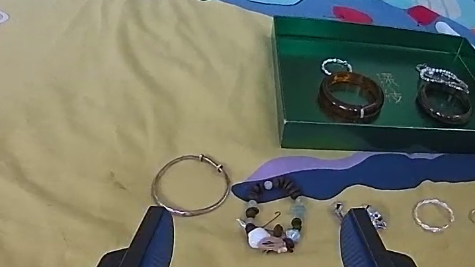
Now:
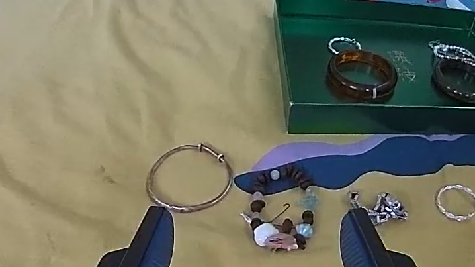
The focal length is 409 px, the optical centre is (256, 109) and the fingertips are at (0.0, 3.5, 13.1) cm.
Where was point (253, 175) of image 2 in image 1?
[249, 184]
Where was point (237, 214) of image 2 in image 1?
[233, 220]
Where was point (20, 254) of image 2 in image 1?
[36, 250]
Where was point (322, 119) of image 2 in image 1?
[313, 136]
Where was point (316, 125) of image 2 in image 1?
[307, 141]
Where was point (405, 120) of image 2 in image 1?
[390, 138]
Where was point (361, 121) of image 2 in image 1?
[348, 139]
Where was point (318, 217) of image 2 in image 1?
[306, 224]
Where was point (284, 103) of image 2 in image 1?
[279, 120]
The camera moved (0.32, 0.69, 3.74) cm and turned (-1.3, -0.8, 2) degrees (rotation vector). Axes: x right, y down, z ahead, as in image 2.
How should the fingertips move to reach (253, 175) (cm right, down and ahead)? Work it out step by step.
In image 1: (249, 184)
Lens distortion: small
With the camera's turn undone = (249, 184) rotated by (1.3, 0.8, -2) degrees = (257, 175)
Parallax in x = 257 - 253 = 4 px, too small to triangulate
Depth ≈ 33.0 cm
Right of the camera = (x - centre x) × depth / focal length = (253 - 256) × 33.0 / 409 = -0.2 cm
Down from the camera = (y - centre y) × depth / focal length = (175 - 109) × 33.0 / 409 = 5.3 cm
Offset = (right, down, depth) - fingertips = (-0.2, 5.3, 33.0) - (0.0, 3.5, 13.1) = (-0.2, 1.8, 19.9) cm
Between the fingers? no
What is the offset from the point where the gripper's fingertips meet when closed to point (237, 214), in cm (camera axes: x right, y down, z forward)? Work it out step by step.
In image 1: (233, 220)
Lens distortion: small
With the camera's turn undone = (233, 220) rotated by (1.3, 0.8, -2) degrees = (243, 211)
Parallax in x = 243 - 237 = 6 px, too small to triangulate
Depth ≈ 30.1 cm
Right of the camera ≈ -1.4 cm
Down from the camera ≈ 8.0 cm
Offset = (right, down, depth) - fingertips = (-1.4, 8.0, 30.1) - (0.0, 3.5, 13.1) = (-1.4, 4.5, 17.0) cm
Between the fingers? no
